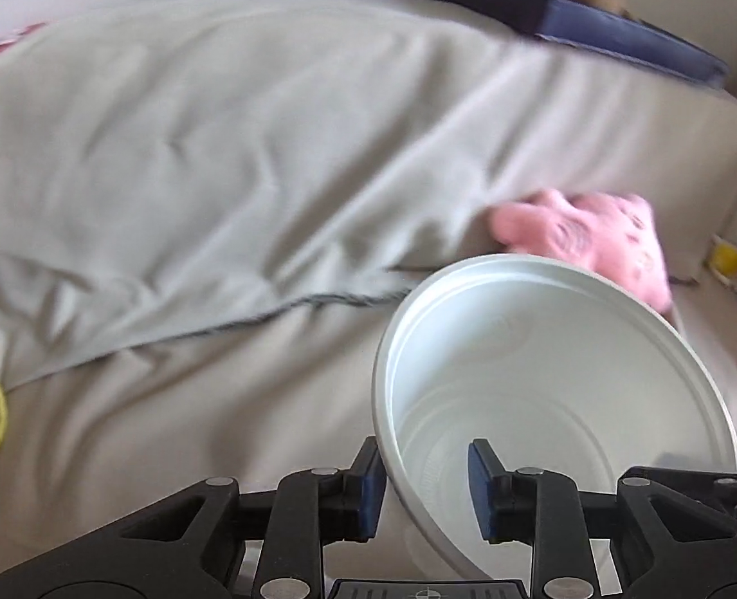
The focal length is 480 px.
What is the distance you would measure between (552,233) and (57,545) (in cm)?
55.7

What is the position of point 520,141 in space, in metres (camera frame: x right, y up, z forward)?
(0.160, 0.174, 0.485)

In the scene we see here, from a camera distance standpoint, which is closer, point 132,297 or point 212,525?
point 212,525

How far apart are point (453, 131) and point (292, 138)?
0.155 metres

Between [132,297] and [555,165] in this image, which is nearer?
[132,297]

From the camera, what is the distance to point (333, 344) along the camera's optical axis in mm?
448

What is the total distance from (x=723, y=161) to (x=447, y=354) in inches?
28.10

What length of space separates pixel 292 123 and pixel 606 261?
1.183ft

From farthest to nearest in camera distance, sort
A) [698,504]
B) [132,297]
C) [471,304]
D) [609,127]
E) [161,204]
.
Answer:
[609,127] → [132,297] → [161,204] → [471,304] → [698,504]

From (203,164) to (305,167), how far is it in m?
0.094

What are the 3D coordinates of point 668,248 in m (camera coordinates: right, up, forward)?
(0.446, 0.084, 0.622)

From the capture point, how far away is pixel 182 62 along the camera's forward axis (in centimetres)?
33.8

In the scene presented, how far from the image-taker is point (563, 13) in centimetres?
38.4

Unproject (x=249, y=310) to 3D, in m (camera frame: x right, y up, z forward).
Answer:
(-0.116, -0.010, 0.461)

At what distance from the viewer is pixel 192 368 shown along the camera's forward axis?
0.412 metres

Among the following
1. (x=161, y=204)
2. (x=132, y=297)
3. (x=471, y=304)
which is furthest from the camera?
(x=132, y=297)

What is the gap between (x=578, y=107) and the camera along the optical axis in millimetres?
481

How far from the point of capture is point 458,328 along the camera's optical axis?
0.170 meters

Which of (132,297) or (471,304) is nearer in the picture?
(471,304)

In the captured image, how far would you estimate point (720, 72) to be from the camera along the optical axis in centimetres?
47.8

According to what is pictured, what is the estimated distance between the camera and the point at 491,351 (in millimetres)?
176

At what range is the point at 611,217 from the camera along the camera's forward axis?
50.5 centimetres

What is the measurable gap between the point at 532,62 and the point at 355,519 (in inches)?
18.86
